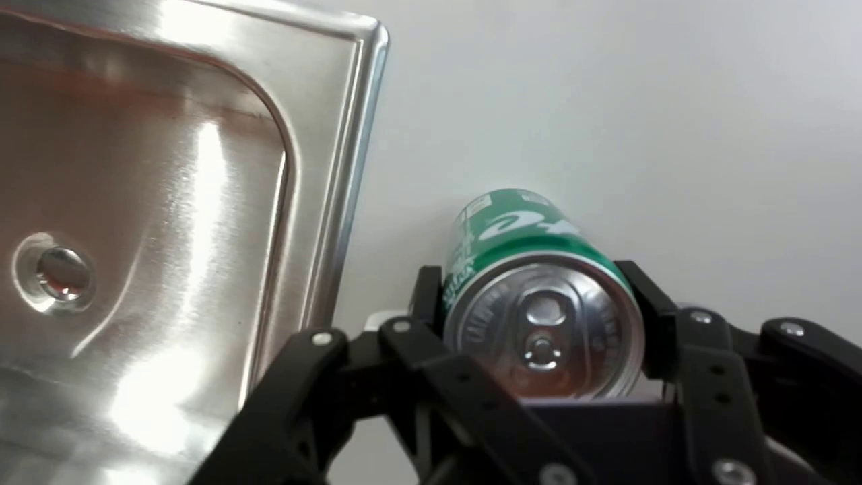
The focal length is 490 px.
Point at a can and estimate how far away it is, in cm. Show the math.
Location: (540, 305)
Edge pixels: (444, 292), (632, 294)
Span in the image = sqrt((632 - 444)**2 + (294 - 292)**2) = 188 px
Real span ~ 5.2 cm
Depth = focal length * real span / span in the image = 490 * 5.2 / 188 = 13.6 cm
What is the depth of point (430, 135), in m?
0.23
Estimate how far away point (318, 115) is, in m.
0.22
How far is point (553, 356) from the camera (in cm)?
14.1
